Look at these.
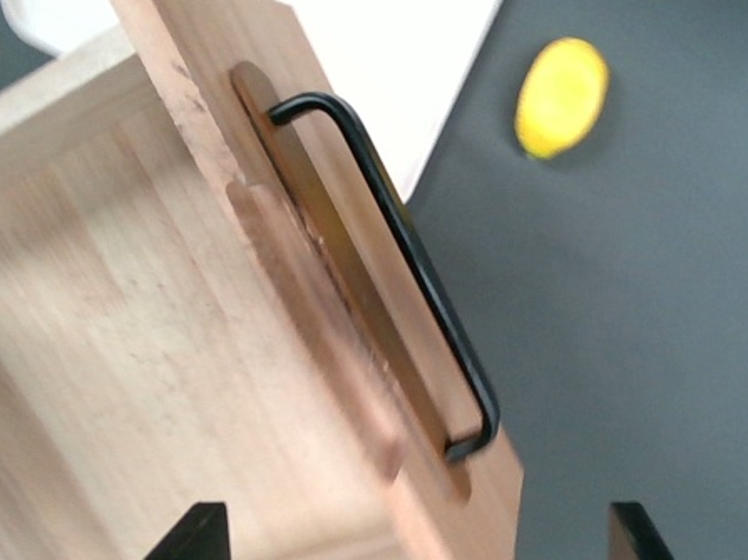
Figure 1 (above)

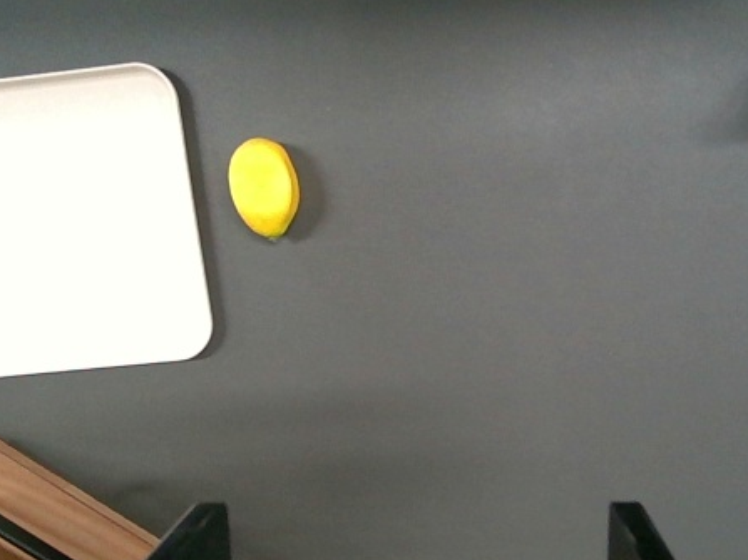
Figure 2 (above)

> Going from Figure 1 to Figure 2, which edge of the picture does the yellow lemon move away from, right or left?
right
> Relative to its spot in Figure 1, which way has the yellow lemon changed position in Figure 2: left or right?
left
